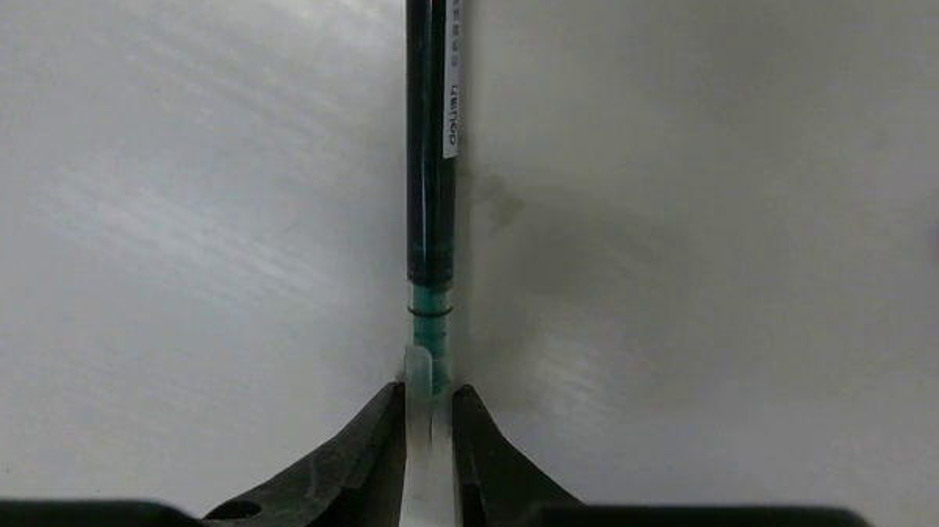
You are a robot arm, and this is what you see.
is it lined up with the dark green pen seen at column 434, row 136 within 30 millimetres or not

No

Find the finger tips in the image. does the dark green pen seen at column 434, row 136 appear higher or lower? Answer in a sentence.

In the image, the dark green pen seen at column 434, row 136 appears higher than the finger tips.

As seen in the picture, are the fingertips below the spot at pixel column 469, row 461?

No.

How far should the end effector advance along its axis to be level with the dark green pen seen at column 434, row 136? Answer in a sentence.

Moving straight along its axis, the tool tip reaches the level of the dark green pen seen at column 434, row 136 after 15 millimetres.

